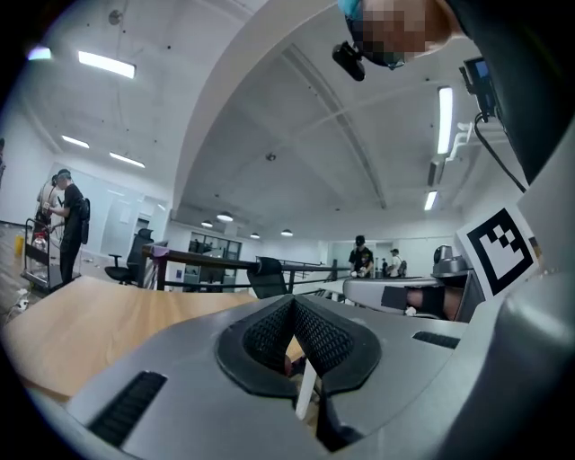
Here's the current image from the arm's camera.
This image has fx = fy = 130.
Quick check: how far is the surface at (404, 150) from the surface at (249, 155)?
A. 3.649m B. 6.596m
A. 3.649m
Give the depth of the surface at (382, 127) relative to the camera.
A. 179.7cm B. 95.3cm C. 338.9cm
A. 179.7cm
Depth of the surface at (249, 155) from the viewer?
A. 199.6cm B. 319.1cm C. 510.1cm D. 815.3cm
B. 319.1cm
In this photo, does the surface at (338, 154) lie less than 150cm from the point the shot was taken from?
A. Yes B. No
B. No
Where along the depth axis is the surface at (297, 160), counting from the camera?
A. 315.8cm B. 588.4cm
A. 315.8cm
